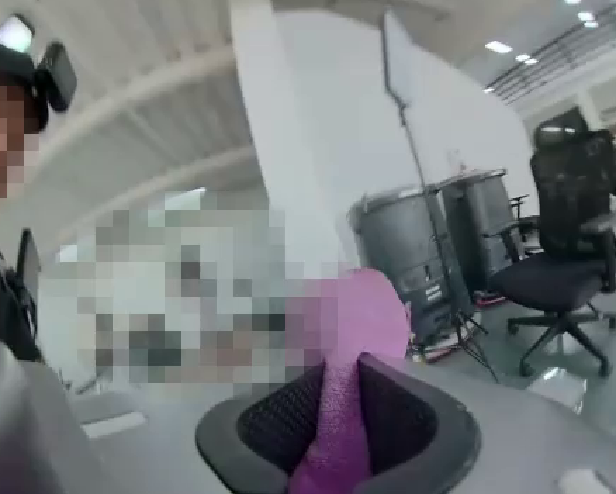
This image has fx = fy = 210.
1. How far would I have to move to get from the point at <298, 204> to the point at <388, 421> in a straight line, in inches? Reply in plain English.
It comes to 35.7 inches.
2. Depth-wise, which is further back, the point at <362, 408> or the point at <431, 266>? Reply in plain English.
It's the point at <431, 266>.
3. Estimate the camera's range to the point at <322, 266>. (Unit: inches) Reply in plain English.
The depth is 36.9 inches.
4. Please tell me the depth of the point at <298, 204> as seen from the camera. (Unit: inches) Reply in plain English.
The camera is 36.8 inches from the point at <298, 204>.
5. What is the depth value of the point at <269, 72>, in inches? Reply in plain English.
About 36.8 inches.
